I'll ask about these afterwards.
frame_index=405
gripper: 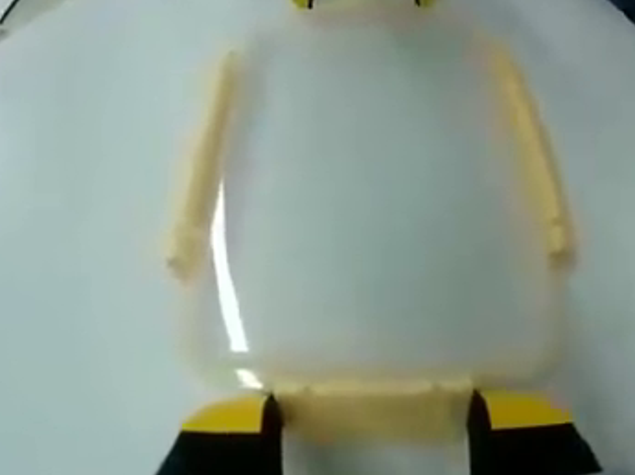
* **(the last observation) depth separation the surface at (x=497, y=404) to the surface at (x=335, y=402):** 3 cm.
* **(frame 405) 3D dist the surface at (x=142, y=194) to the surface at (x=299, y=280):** 9 cm.
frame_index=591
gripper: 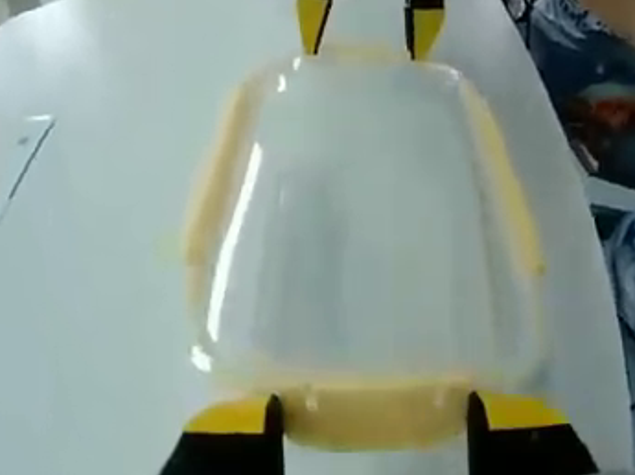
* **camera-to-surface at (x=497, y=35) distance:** 40 cm.
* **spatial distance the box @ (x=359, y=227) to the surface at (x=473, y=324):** 9 cm.
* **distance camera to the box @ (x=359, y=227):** 23 cm.
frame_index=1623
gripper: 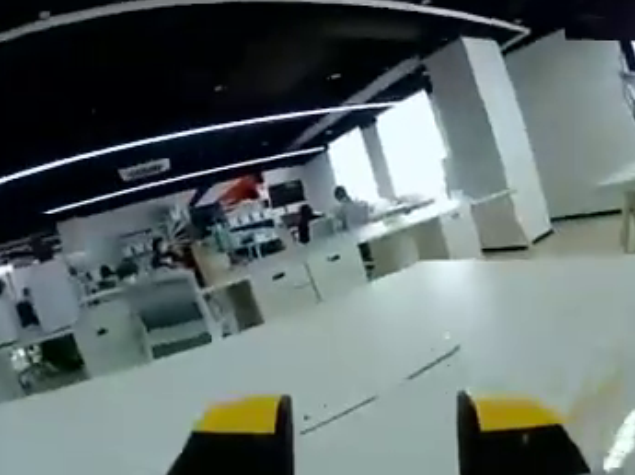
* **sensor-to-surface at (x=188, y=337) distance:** 201 cm.
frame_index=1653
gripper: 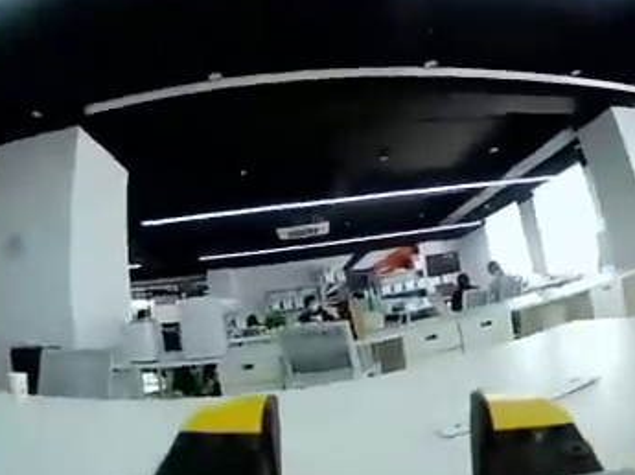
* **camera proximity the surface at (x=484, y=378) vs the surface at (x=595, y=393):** The surface at (x=595, y=393).
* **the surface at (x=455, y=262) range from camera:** 500 cm.
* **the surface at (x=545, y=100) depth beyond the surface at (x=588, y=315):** 87 cm.
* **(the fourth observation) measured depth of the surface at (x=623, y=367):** 48 cm.
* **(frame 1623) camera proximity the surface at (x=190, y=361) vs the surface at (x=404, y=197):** The surface at (x=190, y=361).
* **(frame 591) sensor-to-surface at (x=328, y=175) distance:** 26 cm.
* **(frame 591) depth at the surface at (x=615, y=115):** 46 cm.
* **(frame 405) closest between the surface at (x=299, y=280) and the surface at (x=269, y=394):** The surface at (x=269, y=394).
